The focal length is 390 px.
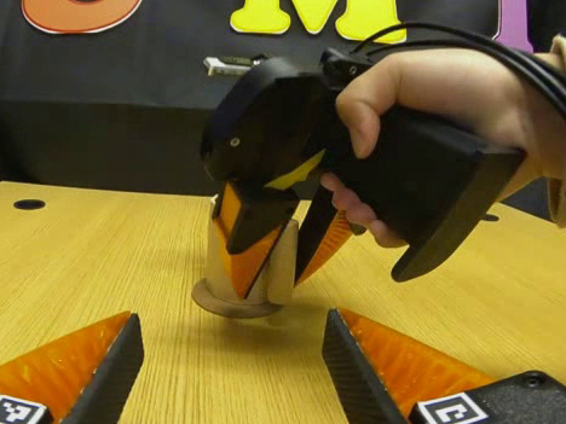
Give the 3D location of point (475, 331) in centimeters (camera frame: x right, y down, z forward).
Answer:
(17.0, 12.3, 29.6)

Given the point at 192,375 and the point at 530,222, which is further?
the point at 530,222

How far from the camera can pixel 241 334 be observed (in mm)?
286

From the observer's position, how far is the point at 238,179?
0.216 metres

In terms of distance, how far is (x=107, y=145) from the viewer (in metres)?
0.601

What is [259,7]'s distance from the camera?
23.16 inches

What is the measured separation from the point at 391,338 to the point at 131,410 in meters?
0.158

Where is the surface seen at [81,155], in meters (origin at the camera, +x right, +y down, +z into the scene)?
(-0.348, -0.105, 0.598)

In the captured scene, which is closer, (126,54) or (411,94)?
(411,94)

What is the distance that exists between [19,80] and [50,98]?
0.238ft

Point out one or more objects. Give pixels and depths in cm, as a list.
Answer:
- round coaster (234, 309): 31.4 cm

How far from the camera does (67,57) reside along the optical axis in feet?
1.736

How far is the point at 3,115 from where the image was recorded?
0.524 meters

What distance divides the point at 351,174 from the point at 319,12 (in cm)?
54.8

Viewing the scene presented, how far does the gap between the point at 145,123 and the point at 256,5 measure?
310 mm

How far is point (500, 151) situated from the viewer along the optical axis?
143 mm

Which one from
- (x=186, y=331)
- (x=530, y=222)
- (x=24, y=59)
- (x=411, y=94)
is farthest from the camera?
(x=530, y=222)

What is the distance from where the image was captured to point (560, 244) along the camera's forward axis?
0.522 metres
